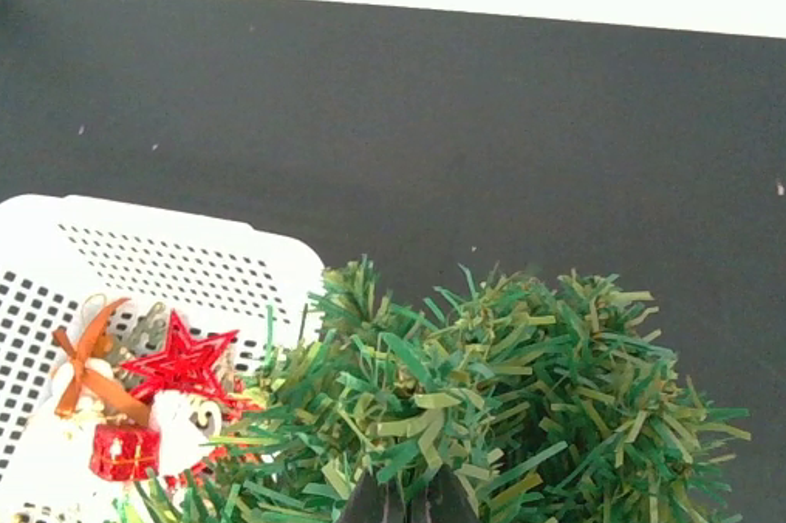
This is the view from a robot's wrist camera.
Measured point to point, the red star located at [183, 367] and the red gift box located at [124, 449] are 72 mm apart.
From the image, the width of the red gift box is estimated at 42 mm.
